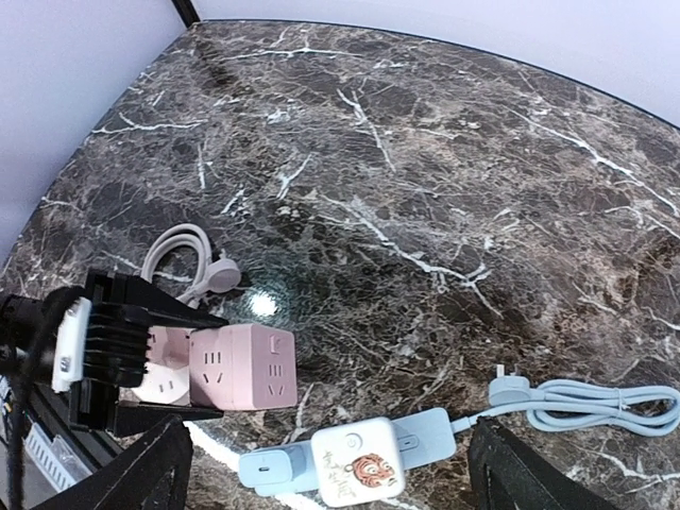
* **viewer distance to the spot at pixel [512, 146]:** 39.2 centimetres.
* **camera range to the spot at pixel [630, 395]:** 23.2 centimetres.
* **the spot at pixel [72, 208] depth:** 49.5 centimetres.
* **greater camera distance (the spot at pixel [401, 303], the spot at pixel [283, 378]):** The spot at pixel [401, 303].
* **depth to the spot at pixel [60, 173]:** 54.8 centimetres.
